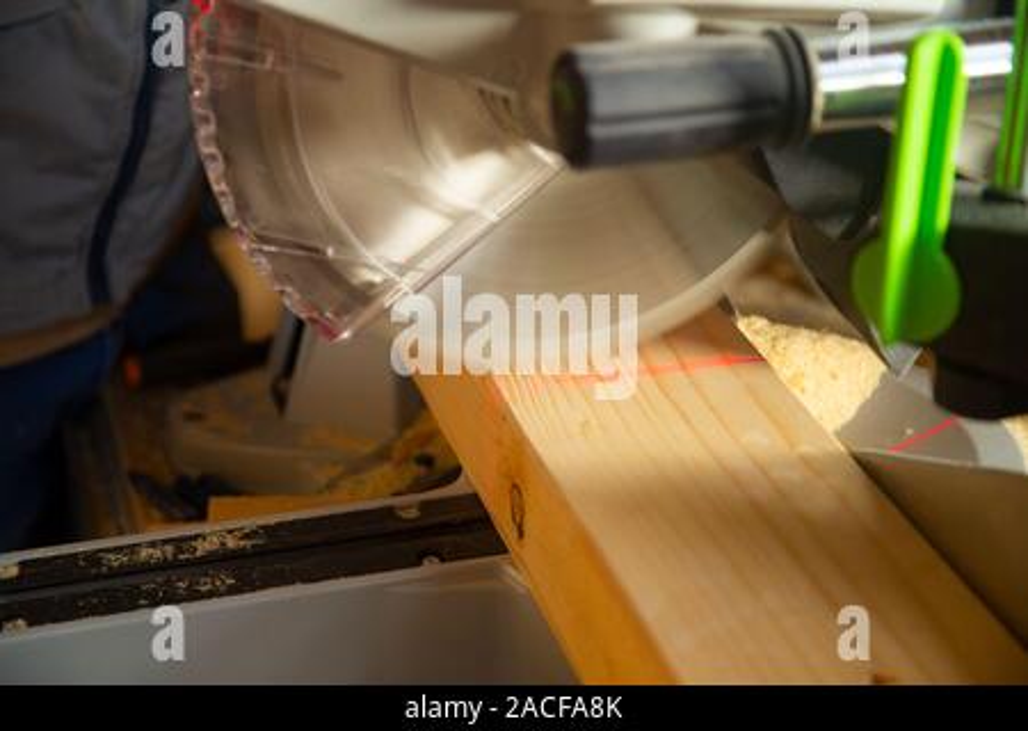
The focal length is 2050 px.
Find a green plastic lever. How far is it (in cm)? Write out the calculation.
Position in the image: (919, 202)
Edge pixels: (896, 341), (942, 30)
Size in pixels = √((942 − 896)² + (341 − 30)²) = 314 px
Real size ≈ 7.5 cm
Distance from the camera = focal length × real size / size in pixels = 2050 × 7.5 / 314 = 49.0 cm
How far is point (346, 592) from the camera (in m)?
0.65
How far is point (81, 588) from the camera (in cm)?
63.5
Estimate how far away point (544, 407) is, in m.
0.58
